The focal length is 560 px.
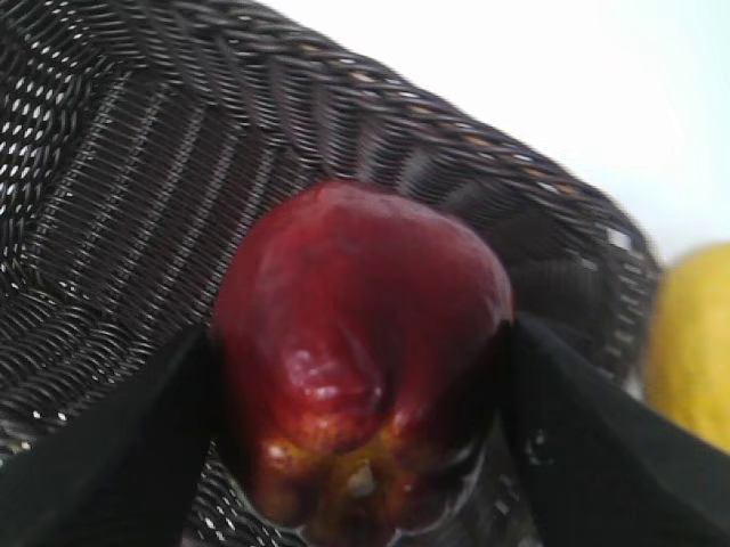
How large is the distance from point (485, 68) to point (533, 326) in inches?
7.37

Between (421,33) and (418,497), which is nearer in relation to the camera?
(418,497)

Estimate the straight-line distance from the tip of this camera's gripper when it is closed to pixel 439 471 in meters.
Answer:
0.03

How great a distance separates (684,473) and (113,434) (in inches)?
2.92

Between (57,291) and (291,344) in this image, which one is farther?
(57,291)

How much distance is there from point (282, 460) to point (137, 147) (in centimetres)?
24.4

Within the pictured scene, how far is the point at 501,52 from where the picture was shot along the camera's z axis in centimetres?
26.8

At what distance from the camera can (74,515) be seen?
0.06 meters

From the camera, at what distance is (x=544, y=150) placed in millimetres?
267

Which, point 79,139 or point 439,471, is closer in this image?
point 439,471

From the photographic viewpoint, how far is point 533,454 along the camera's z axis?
0.10 metres

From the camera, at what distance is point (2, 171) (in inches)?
11.60

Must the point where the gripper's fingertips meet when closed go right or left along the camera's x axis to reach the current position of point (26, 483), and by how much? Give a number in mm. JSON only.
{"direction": "left", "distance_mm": 39}

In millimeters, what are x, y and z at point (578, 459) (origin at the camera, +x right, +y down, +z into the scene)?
(32, 31, 86)

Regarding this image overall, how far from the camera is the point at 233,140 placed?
286 millimetres

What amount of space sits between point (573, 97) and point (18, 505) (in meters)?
0.26

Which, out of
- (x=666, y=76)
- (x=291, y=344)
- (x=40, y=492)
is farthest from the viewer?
(x=666, y=76)

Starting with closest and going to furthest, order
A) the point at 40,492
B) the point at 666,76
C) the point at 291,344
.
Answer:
the point at 40,492 → the point at 291,344 → the point at 666,76

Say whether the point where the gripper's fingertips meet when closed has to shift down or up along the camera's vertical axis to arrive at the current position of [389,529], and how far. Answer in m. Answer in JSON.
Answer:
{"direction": "down", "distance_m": 0.025}

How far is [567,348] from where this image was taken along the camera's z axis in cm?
10.5

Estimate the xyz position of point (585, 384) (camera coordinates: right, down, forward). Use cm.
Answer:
(3.5, 2.1, 9.1)

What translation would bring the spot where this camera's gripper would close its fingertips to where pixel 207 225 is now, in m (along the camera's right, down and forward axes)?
(-0.082, -0.040, 0.171)

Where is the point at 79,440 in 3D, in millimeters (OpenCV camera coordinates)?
(-39, 26, 77)

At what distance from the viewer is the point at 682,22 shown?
0.26m

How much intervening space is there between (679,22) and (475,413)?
237mm

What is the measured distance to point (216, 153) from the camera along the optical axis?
28.8cm

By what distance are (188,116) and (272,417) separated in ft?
0.76
